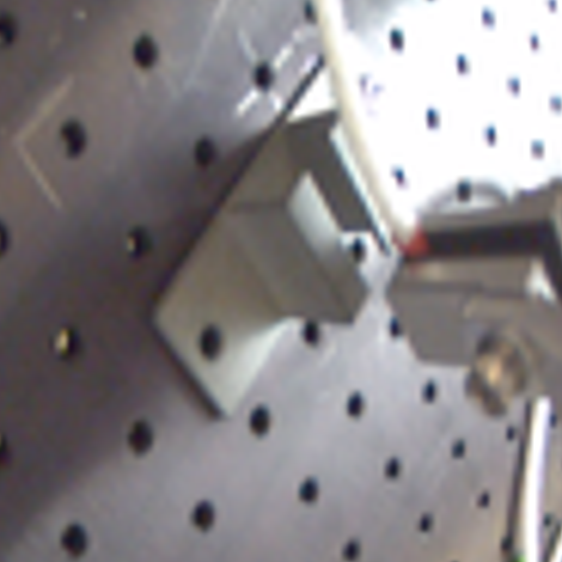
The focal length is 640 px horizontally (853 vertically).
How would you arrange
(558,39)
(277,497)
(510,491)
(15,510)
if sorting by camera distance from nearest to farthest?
(15,510), (277,497), (510,491), (558,39)

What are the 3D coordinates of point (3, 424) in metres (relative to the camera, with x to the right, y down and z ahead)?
(-0.061, 0.024, 0.131)

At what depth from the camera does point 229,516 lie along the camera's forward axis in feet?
0.547

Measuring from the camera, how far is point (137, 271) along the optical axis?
0.150 metres

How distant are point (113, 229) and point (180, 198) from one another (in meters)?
0.019

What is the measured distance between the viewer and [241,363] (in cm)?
16.4

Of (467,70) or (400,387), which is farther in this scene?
(467,70)

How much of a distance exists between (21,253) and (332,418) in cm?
9.7

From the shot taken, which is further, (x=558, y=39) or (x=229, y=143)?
(x=558, y=39)

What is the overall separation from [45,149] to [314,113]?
0.217ft

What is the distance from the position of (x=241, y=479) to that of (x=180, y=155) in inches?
2.60

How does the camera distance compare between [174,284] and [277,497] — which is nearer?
[174,284]

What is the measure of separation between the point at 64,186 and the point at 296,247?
0.054 m

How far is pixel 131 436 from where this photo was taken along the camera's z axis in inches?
6.20

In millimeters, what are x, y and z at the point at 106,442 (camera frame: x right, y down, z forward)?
(-41, 29, 146)

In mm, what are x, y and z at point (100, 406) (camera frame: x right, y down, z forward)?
(-42, 22, 145)

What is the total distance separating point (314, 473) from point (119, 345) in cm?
6.7

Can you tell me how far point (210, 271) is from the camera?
0.158 metres

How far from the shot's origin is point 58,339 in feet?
0.461

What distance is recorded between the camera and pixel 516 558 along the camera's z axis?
0.805ft

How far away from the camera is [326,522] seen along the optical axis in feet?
0.614

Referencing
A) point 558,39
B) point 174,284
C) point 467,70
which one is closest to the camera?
point 174,284

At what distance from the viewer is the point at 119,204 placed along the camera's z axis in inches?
5.79
